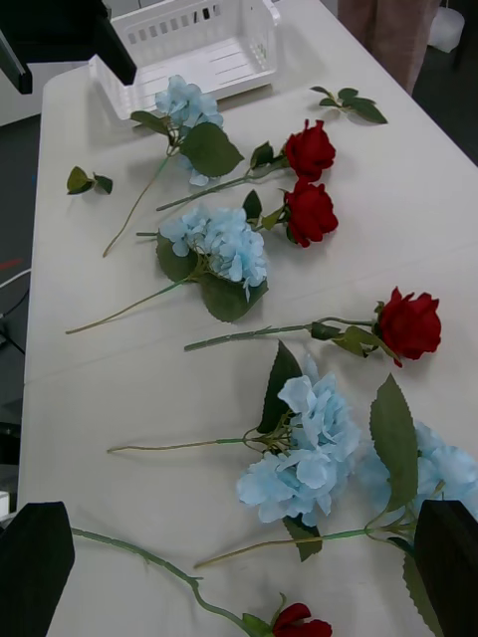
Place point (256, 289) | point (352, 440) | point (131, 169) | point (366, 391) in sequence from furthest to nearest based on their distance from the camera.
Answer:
1. point (131, 169)
2. point (256, 289)
3. point (366, 391)
4. point (352, 440)

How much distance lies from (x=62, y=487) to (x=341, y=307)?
1.333 feet

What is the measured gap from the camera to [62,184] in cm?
76.3

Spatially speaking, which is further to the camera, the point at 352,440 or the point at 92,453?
the point at 92,453

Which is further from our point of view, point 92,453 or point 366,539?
point 92,453

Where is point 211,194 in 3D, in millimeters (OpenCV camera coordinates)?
(-38, -214, 666)

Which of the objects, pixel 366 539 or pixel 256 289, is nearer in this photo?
pixel 366 539

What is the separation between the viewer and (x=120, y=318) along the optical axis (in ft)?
1.857

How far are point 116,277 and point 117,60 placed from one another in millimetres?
309

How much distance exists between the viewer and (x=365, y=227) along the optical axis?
57.0cm

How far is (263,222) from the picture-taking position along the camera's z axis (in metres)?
0.571

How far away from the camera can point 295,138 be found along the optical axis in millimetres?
609

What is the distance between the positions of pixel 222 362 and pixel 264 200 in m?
0.290

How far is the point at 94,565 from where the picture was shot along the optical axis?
40.8cm

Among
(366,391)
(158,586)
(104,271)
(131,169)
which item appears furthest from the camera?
(131,169)

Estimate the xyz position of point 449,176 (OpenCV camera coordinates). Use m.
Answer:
(0.328, -0.218, 0.590)

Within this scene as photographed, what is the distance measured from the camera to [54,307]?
60.3cm

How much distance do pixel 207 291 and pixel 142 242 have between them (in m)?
0.167

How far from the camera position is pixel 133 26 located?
85.7 centimetres

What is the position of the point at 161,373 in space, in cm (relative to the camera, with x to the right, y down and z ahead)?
(-9.4, 7.0, 50.9)

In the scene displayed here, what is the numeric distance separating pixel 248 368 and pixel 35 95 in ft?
8.523

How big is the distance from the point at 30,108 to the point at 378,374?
2.745 meters

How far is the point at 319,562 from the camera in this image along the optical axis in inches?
14.69
